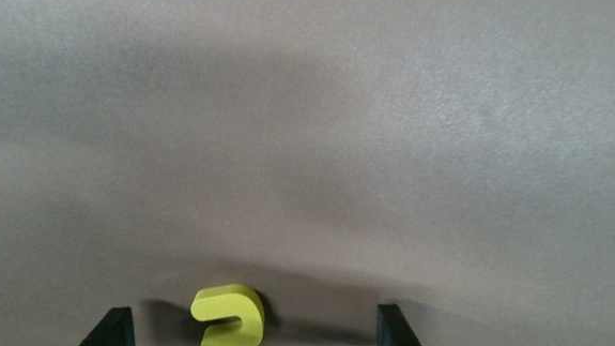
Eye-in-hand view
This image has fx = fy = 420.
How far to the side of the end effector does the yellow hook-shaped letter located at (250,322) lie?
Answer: 1 millimeter left
